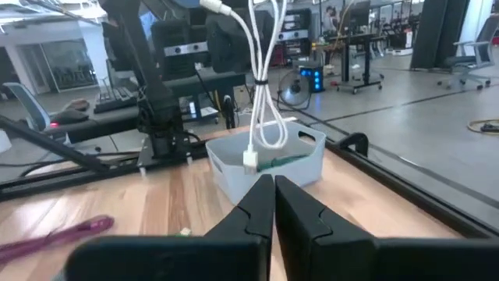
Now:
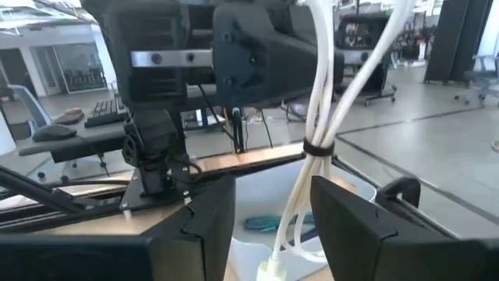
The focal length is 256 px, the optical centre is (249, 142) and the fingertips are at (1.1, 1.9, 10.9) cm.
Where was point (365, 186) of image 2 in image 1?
[318, 134]
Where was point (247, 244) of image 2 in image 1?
[234, 167]
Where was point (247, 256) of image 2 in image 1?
[233, 176]
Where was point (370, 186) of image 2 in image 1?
[323, 134]
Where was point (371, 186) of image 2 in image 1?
[324, 134]
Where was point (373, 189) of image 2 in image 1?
[323, 135]
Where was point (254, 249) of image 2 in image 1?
[239, 171]
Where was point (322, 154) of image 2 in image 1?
[262, 83]
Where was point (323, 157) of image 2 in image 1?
[263, 85]
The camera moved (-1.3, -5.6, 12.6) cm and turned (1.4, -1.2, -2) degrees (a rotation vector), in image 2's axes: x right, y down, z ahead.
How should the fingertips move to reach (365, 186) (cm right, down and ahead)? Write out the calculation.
Same point in image 1: (318, 134)
Lens distortion: small
Corrected for the turn = (318, 134) rotated by (-1.4, 1.2, 2) degrees = (324, 143)
Disparity in y = 143 − 186 = -43 px
Pixels from centre = 143 − 142 = 1 px
Depth = (focal length × move down − pixels from centre × move ahead) / disparity = (256 × (-5.6) − 1 × 12.6) / (-43) = (-1433.6 − 12.6) / (-43) = -1446.2 / (-43) = 33.6 cm
Right of the camera ≈ 15.3 cm
Down from the camera ≈ 5.9 cm
Offset = (right, down, depth) − fingertips = (15.3, 5.9, 33.6) − (1.1, 1.9, 10.9) = (14.2, 4.0, 22.7) cm
Would closing now pinch that exact spot? no
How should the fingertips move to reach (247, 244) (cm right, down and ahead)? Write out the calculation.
Same point in image 1: (234, 167)
Lens distortion: small
Corrected for the turn = (234, 167) rotated by (-1.4, 1.2, 2) degrees = (238, 173)
Disparity in y = 173 − 244 = -71 px
Pixels from centre = 173 − 142 = 31 px
Depth = (focal length × move down − pixels from centre × move ahead) / disparity = (256 × (-5.6) − 31 × 12.6) / (-71) = (-1433.6 − 390.6) / (-71) = -1824.2 / (-71) = 25.7 cm
Right of the camera = (x − centre x) × depth / focal length = (247 − 249) × 25.7 / 256 = -0.2 cm
Down from the camera = (y − centre y) × depth / focal length = (244 − 142) × 25.7 / 256 = 10.2 cm
Offset = (right, down, depth) − fingertips = (-0.2, 10.2, 25.7) − (1.1, 1.9, 10.9) = (-1.3, 8.3, 14.8) cm
Would closing now pinch that exact spot? no
